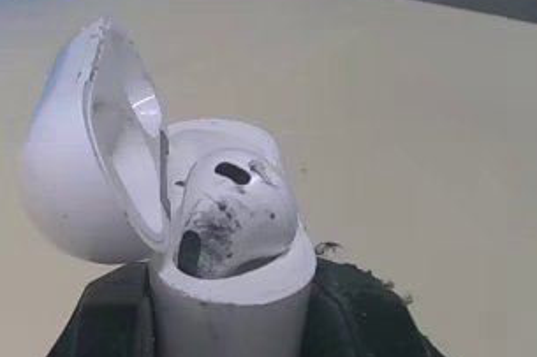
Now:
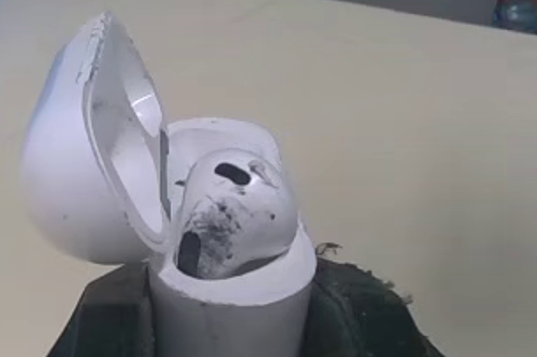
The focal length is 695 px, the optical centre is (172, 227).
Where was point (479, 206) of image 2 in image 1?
[532, 190]
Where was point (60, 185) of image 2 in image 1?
moved
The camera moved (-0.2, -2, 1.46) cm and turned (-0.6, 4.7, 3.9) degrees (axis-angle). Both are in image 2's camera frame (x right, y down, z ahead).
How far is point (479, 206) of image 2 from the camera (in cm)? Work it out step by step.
Match in image 1: (532, 190)
Lens distortion: small
With the camera's turn undone = (532, 190) rotated by (0.6, -4.7, -3.9) degrees = (459, 163)
Parallax in y = 163 - 206 = -43 px
Pixels from centre = 163 - 227 = -64 px
Depth = (focal length * move down - pixels from centre * move ahead) / parallax = (695 * (-2) - (-64) * 1.46) / (-43) = (-1390 - (-93.44)) / (-43) = -1296.56 / (-43) = 30.2 cm
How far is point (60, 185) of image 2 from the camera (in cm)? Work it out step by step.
Match in image 1: it moved, so can't triangulate
Estimated depth ~ 7.3 cm
